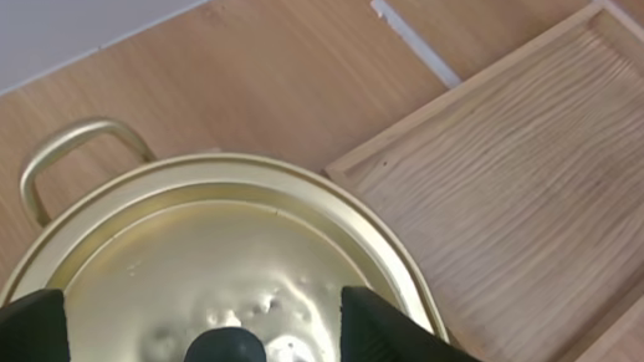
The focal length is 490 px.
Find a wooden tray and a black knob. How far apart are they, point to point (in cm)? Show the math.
Wooden tray: at (507, 184), depth ≈ 29.3 cm
Black knob: at (225, 358), depth ≈ 15.2 cm
Difference in the image plane ≈ 17.2 cm
Depth difference = 29.3 − 15.2 = 14.1 cm
Straight-line distance = √(difference in the image plane² + depth difference²) = √(17.2² + 14.1²) = 22.2 cm
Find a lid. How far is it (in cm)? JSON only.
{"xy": [189, 246], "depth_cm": 19.1}
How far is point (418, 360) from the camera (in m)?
0.08
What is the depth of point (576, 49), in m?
0.34
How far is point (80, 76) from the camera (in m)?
0.30
